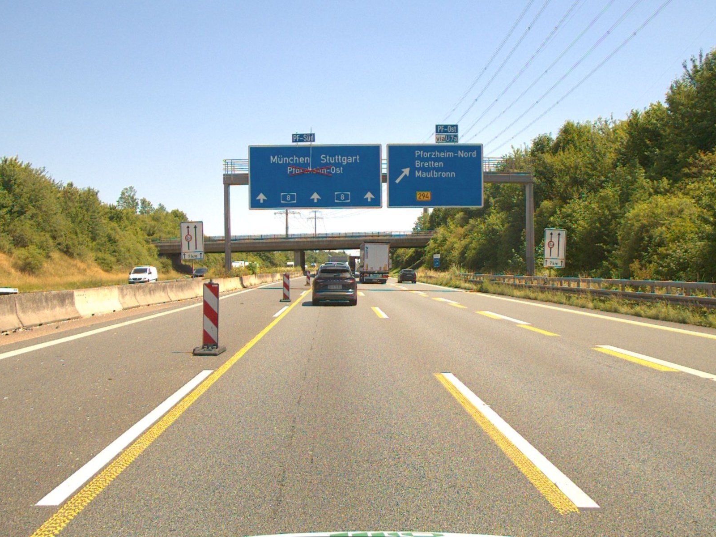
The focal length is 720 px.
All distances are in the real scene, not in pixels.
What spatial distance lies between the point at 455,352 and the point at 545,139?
56.9m

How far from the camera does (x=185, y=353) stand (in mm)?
12958

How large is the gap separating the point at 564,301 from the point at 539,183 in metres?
30.8

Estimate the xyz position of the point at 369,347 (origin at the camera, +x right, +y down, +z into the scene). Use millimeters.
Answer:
(221, 1470, 14208)

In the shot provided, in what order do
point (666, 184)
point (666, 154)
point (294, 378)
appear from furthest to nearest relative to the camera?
point (666, 154), point (666, 184), point (294, 378)

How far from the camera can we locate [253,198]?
50.2m

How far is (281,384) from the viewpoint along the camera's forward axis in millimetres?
9415

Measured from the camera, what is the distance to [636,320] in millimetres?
23397

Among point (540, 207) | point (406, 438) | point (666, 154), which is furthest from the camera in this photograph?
point (540, 207)

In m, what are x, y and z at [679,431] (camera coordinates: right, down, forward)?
(3.13, 1.51, 7.10)

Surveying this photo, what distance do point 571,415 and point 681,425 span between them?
1.07 meters

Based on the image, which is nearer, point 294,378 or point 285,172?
point 294,378

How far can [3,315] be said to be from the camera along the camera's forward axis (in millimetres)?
16417

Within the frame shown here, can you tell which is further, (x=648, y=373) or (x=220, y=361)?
(x=220, y=361)

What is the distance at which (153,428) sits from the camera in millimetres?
6794

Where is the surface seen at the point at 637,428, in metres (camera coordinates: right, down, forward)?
(2.75, 1.50, 7.15)

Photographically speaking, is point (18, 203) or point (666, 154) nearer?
point (666, 154)

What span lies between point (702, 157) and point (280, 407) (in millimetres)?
36601

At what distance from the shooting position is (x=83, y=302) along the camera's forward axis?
21.7 meters

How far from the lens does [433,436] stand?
21.9 ft

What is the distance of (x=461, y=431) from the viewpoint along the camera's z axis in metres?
6.93

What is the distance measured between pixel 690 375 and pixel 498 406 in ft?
14.0

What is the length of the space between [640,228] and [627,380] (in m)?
26.3
